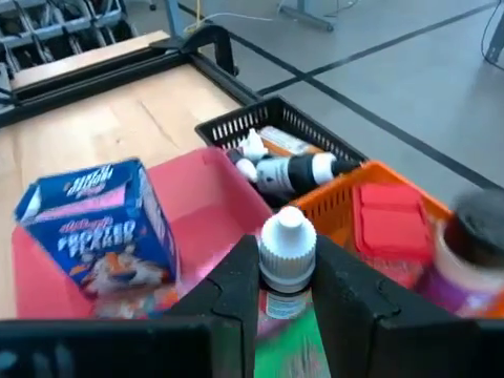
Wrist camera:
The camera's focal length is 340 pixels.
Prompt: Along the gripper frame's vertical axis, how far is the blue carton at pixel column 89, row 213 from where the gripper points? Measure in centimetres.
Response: 2.8 centimetres down.

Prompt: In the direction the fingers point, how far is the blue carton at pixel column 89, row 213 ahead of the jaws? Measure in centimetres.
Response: About 9.0 centimetres.

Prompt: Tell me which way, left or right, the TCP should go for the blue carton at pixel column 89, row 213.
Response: Left.

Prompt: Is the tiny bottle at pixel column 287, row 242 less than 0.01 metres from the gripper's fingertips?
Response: No.

